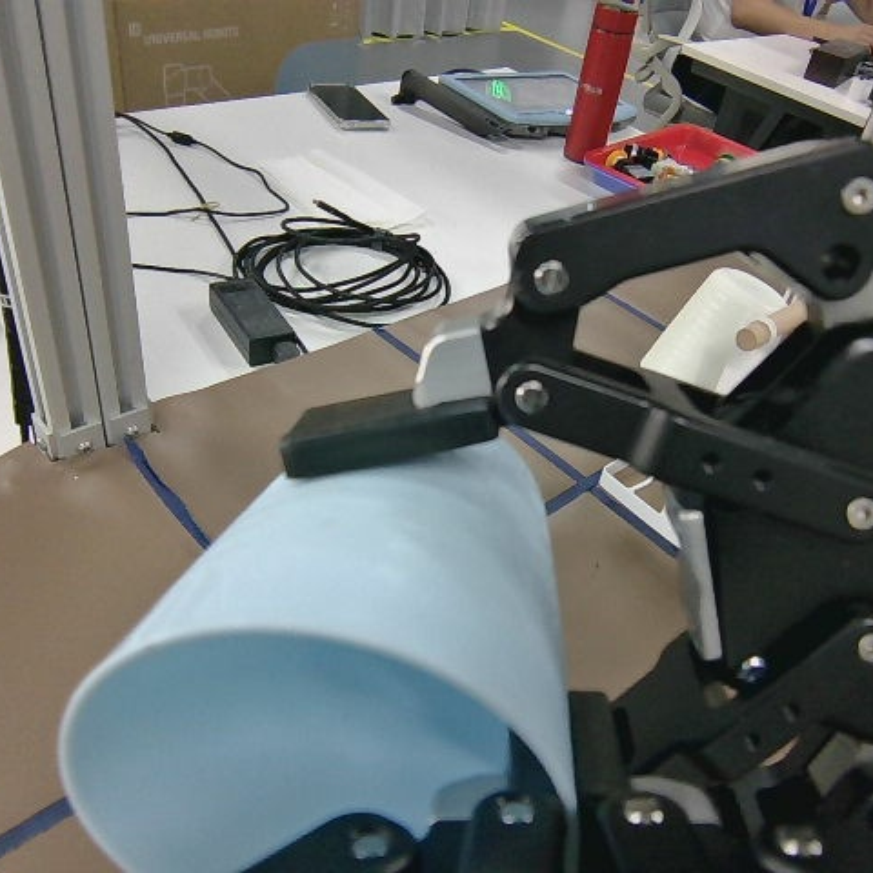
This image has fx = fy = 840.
* **the cup left-right relation to gripper:** left
